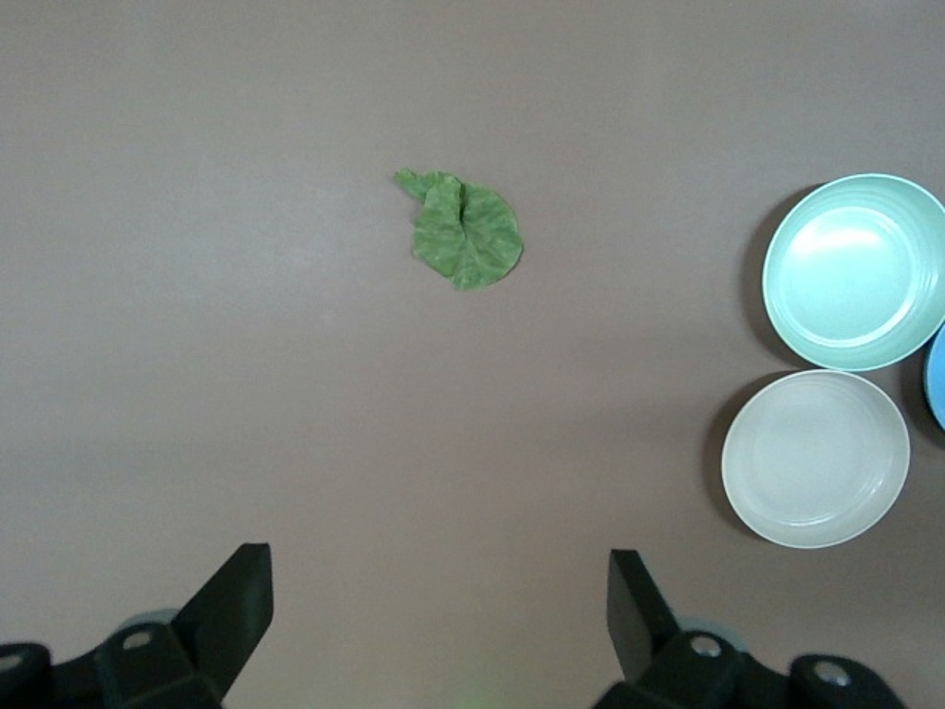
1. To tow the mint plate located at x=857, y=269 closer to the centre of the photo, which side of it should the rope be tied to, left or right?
left
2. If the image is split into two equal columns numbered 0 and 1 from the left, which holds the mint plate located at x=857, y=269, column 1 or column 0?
column 1
